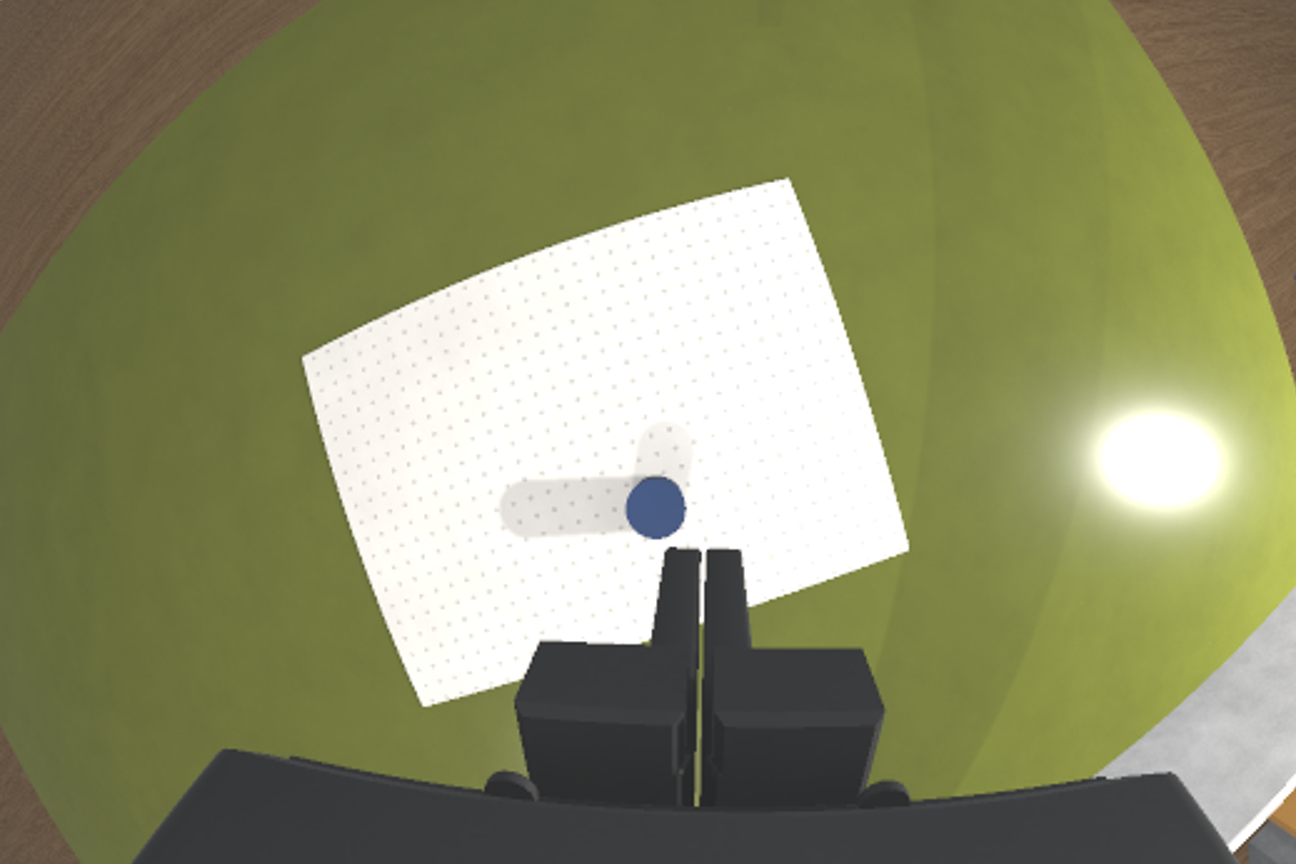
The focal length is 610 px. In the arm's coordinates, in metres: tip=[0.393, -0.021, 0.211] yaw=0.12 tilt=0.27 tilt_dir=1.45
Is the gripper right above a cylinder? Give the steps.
Cylinder: pixel (655, 508)
Going straight down, the gripper lands at: (676, 489)
Gap right in the image ≈ -0.014 m
Gap up in the image ≈ -0.012 m
Image right, in the arm's axes = (cos(yaw), sin(yaw)) = (cos(0.12), sin(0.12)) = (0.993, 0.120)
Image up, in the arm's axes = (-sin(yaw), cos(yaw)) = (-0.120, 0.993)
Move = gap right × image right + gap up × image up = -0.014 × (0.993, 0.120) + (-0.012) × (-0.120, 0.993) = (-0.012, -0.014) m
Target = tip + move = (0.393, -0.021) + (-0.012, -0.014) = (0.381, -0.035) m
Length of the move = √((-0.012)² + (-0.014)²) = 0.018 m
Lined up (within 0.02 m)? 0.018 < 0.02, so yes
